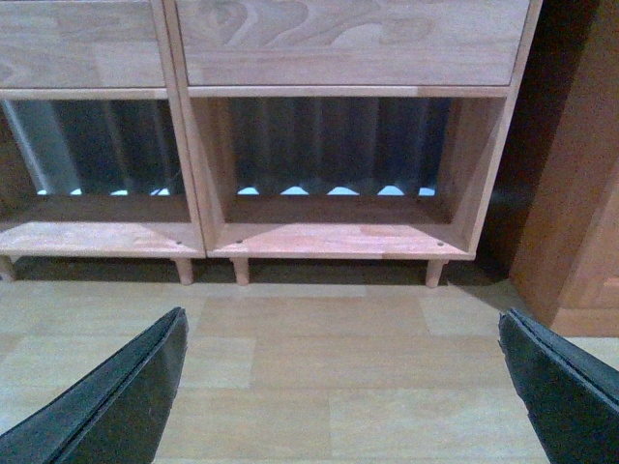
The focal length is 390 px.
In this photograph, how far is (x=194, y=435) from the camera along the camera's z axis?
2.026 ft

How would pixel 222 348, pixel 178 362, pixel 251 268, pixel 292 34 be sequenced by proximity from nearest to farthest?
pixel 178 362 < pixel 292 34 < pixel 222 348 < pixel 251 268

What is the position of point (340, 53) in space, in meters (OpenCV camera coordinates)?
(0.051, -0.301, 0.630)

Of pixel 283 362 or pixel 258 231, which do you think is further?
pixel 258 231

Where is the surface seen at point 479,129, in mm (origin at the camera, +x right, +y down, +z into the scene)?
(346, -220, 782)

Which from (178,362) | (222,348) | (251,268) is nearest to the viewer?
(178,362)

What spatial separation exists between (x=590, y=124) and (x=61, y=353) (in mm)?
1050

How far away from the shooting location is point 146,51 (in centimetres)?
64.4

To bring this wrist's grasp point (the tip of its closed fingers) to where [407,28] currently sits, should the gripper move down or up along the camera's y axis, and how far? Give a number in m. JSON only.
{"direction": "up", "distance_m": 0.354}

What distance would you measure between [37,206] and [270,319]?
72.5 centimetres

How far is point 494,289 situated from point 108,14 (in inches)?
37.38

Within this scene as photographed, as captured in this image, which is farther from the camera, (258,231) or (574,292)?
(258,231)

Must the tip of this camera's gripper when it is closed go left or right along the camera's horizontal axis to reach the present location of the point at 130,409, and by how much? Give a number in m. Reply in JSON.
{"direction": "left", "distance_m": 0.043}

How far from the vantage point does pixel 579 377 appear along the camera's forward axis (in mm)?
75

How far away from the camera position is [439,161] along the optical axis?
102.6cm

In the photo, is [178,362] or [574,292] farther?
[574,292]

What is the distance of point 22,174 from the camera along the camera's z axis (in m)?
1.015

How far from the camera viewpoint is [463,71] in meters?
0.643

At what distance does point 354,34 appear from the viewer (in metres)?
0.614

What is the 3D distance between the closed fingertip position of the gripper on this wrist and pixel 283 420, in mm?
613

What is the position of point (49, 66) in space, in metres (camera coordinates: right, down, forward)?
(-0.448, -0.294, 0.657)

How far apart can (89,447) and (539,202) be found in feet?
2.917

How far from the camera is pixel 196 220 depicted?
2.800 feet

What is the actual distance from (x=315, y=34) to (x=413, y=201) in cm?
52.5

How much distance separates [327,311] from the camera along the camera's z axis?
0.849 m

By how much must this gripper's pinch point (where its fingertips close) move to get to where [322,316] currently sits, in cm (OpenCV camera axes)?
(1.9, 15.1, 73.8)

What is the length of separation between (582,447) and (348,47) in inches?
25.63
